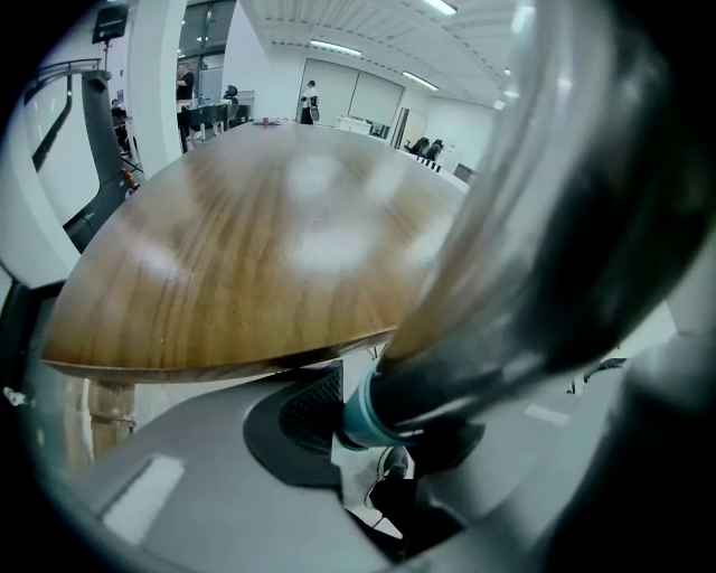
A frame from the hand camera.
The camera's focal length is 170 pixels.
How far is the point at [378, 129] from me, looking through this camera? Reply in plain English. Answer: Its depth is about 4.98 m.
